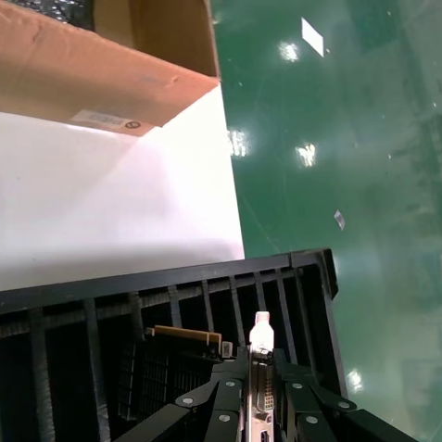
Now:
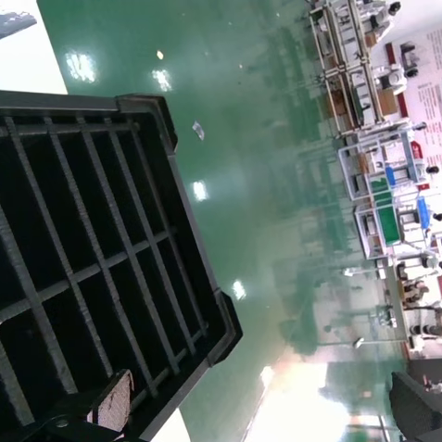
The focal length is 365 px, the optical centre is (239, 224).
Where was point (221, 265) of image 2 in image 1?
[344, 360]
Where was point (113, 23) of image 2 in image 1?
[274, 118]
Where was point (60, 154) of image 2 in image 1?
[236, 307]
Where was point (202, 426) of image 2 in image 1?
out of view
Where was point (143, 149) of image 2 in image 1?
[303, 293]
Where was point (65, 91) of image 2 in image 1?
[239, 220]
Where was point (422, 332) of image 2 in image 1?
out of view
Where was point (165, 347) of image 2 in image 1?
out of view
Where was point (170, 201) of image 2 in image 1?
[321, 348]
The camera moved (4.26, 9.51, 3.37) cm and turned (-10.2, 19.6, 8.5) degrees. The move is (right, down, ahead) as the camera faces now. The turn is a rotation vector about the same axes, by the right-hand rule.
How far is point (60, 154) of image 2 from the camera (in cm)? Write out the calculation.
Same point in image 1: (236, 307)
Lens distortion: small
Without the rotation = (236, 307) rotated by (10.2, -19.6, -8.5) degrees = (116, 252)
Shift in y = 252 - 154 = 98 px
Pixels from centre = 252 - 224 = 28 px
Depth = (focal length * move down - pixels from centre * move ahead) / shift = (365 * 9.51 - 28 * 3.37) / 98 = (3471.15 - 94.36) / 98 = 3376.79 / 98 = 34.5 cm
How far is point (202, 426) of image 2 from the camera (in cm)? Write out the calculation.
Same point in image 1: out of view, so can't triangulate
Estimated depth ≈ 181.3 cm
